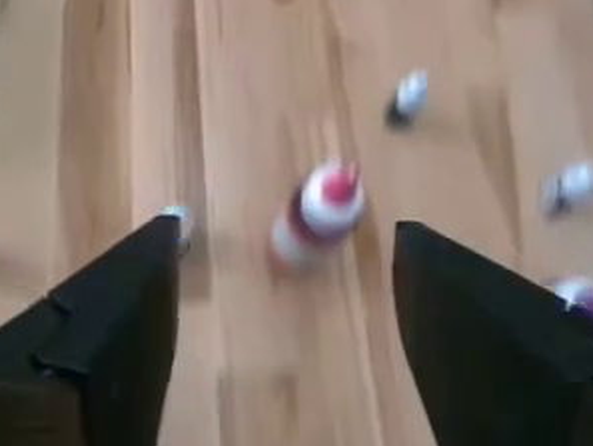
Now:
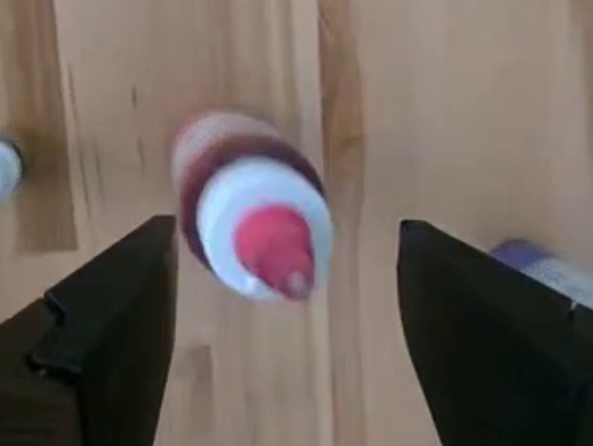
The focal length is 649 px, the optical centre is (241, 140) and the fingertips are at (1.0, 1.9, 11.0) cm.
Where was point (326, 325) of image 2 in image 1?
[369, 363]
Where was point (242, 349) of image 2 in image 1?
[315, 375]
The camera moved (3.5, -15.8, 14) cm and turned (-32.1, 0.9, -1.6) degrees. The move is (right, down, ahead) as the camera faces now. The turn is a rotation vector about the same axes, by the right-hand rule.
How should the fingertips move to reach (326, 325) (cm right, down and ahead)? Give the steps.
Same point in image 1: (369, 363)
Lens distortion: small
Without the rotation = (369, 363) rotated by (32.1, -0.9, 1.6) degrees = (354, -8)
Shift in y = -8 - 325 = -333 px
Pixels from centre = -8 - 140 = -148 px
Depth = (focal length * move down - pixels from centre * move ahead) / shift = (649 * (-15.8) - (-148) * 14) / (-333) = (-10254.2 - (-2072)) / (-333) = -8182.2 / (-333) = 24.6 cm
Right of the camera = (x - centre x) * depth / focal length = (326 - 241) * 24.6 / 649 = 3.2 cm
Down from the camera = (y - centre y) * depth / focal length = (325 - 140) * 24.6 / 649 = 7.0 cm
Offset = (right, down, depth) - fingertips = (3.2, 7.0, 24.6) - (1.0, 1.9, 11.0) = (2.2, 5.1, 13.6) cm
Would closing now pinch that exact spot? no
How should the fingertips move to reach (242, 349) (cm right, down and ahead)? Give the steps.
Same point in image 1: (315, 375)
Lens distortion: small
Without the rotation = (315, 375) rotated by (32.1, -0.9, 1.6) degrees = (301, 1)
Shift in y = 1 - 349 = -348 px
Pixels from centre = 1 - 140 = -139 px
Depth = (focal length * move down - pixels from centre * move ahead) / shift = (649 * (-15.8) - (-139) * 14) / (-348) = (-10254.2 - (-1946)) / (-348) = -8308.2 / (-348) = 23.9 cm
Right of the camera = (x - centre x) * depth / focal length = (242 - 241) * 23.9 / 649 = 0.0 cm
Down from the camera = (y - centre y) * depth / focal length = (349 - 140) * 23.9 / 649 = 7.7 cm
Offset = (right, down, depth) - fingertips = (0.0, 7.7, 23.9) - (1.0, 1.9, 11.0) = (-1.0, 5.8, 12.9) cm
Would closing now pinch that exact spot? no
